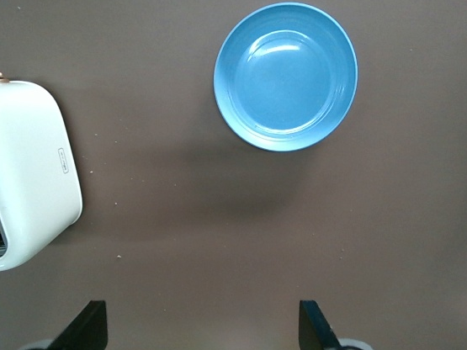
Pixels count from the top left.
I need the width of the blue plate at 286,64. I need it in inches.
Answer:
My estimate is 8 inches.
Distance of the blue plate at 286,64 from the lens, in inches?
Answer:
Maybe 18 inches.
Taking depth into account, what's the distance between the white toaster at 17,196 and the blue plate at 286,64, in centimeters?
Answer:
Estimated: 39 centimeters.
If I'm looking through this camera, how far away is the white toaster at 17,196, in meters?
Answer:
Roughly 0.38 meters from the viewpoint.
